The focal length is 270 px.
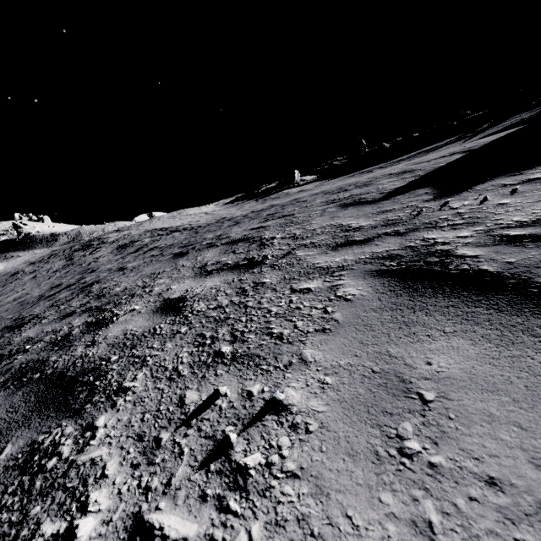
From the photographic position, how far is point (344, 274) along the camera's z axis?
7.09 feet

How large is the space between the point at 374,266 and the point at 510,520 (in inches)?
65.9

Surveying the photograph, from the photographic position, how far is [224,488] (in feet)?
2.69

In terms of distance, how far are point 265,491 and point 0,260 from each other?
192 ft

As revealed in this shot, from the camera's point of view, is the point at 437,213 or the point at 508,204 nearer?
the point at 508,204

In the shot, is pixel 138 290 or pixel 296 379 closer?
pixel 296 379

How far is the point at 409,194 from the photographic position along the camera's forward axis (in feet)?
15.0

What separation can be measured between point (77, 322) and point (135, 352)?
197cm

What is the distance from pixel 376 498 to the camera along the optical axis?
0.68m

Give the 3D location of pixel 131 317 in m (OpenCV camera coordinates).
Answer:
(-1.45, 0.49, 2.81)

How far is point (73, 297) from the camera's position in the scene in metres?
5.61

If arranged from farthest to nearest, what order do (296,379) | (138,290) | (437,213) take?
(138,290) > (437,213) > (296,379)

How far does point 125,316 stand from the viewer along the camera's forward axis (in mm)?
2910

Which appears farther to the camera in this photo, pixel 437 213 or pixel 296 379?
pixel 437 213

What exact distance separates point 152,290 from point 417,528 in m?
3.67

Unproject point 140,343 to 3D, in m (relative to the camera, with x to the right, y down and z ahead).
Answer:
(-1.00, 0.56, 2.08)

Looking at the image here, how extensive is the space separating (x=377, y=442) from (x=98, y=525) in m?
0.89

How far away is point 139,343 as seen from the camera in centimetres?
209

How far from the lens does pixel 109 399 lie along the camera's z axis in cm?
147

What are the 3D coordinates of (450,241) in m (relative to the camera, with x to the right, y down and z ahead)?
(1.43, -0.23, 2.14)

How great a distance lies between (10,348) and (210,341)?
3.07m

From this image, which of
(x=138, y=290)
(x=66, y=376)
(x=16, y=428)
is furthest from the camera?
(x=138, y=290)

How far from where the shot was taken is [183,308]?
2582mm
